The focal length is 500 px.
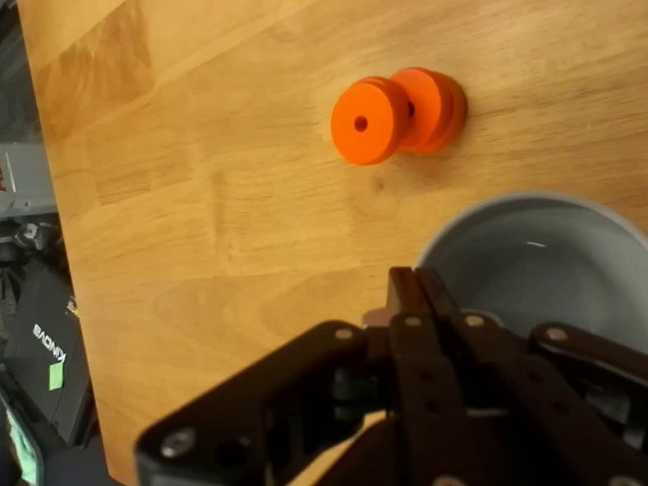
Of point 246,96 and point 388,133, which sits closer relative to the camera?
point 388,133

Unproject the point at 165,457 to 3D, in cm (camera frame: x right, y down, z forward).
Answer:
(-2.6, 3.6, 8.2)

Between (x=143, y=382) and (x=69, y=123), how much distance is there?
26.4 centimetres

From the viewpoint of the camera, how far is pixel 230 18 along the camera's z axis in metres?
0.325

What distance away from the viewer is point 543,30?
0.679ft

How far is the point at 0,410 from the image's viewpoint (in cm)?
172.6

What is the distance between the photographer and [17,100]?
231.7 centimetres

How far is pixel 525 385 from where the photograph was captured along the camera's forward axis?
9.5 centimetres

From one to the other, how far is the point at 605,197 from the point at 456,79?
0.084 meters

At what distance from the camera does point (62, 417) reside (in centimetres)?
147.8

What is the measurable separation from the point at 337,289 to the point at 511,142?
0.131 m

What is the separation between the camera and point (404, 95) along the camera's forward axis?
0.739 ft

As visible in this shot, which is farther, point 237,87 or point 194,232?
point 194,232

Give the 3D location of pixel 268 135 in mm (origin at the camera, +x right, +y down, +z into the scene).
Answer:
(-35, -69, 318)

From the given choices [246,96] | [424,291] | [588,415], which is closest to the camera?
[588,415]

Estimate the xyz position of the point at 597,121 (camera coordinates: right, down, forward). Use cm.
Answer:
(10.9, -4.9, 19.9)

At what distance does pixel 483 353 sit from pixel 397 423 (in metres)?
0.033

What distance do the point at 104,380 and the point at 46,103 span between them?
0.972ft

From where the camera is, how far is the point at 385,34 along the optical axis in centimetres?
25.4

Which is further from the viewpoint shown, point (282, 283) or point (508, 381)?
point (282, 283)

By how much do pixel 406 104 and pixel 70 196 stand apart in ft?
1.369

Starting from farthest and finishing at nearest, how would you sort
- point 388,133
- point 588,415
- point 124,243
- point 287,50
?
point 124,243
point 287,50
point 388,133
point 588,415

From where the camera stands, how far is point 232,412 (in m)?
0.093
